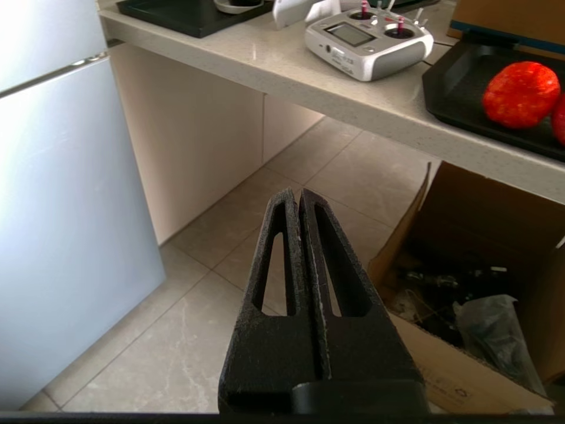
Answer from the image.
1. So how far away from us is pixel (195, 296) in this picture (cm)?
126.7 cm.
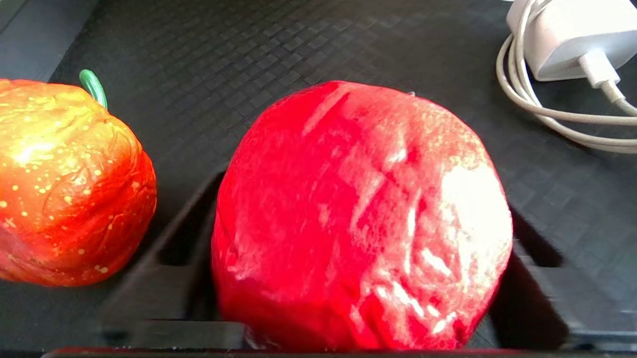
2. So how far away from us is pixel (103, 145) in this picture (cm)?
11.1 cm.
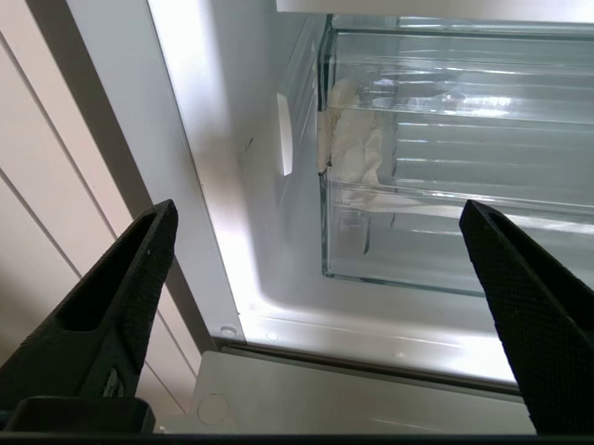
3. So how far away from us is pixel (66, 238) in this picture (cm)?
26.3 cm.
